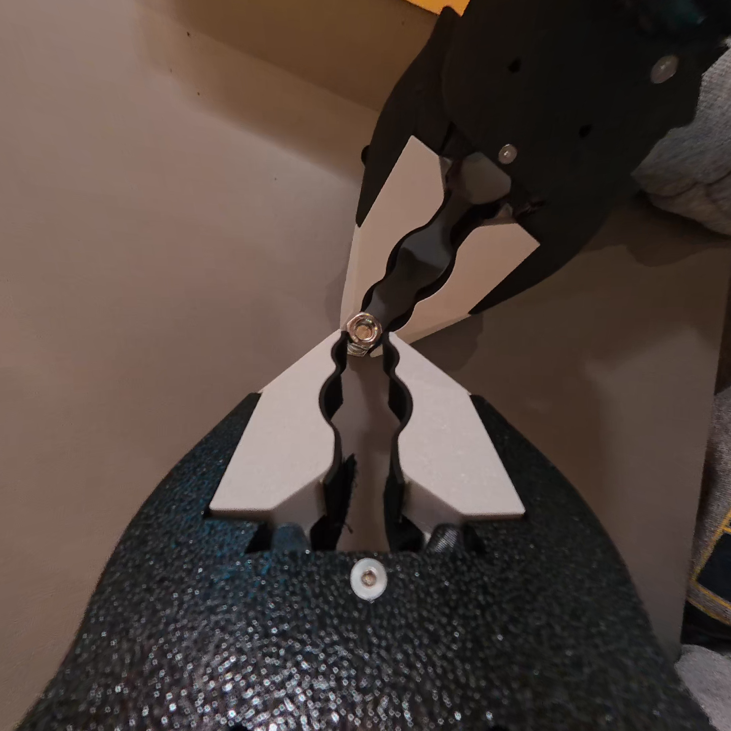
Is the spot at [358, 88] set back farther from the camera than the spot at [457, 499]?
(A) No
(B) Yes
B
Hey, which is nearer the camera, the spot at [581, 126] or the spot at [372, 467]?
(A) the spot at [372, 467]
(B) the spot at [581, 126]
B
So how far away from us is the spot at [361, 402] in this picture?
(A) 64.8 centimeters
(B) 119.6 centimeters
(C) 19.0 centimeters
(D) 35.1 centimeters
C
What's the 3D distance the spot at [358, 88] to the spot at [581, 126]?
(A) 16.4 centimeters
(B) 73.1 centimeters
(C) 154.6 centimeters
(D) 34.6 centimeters
A
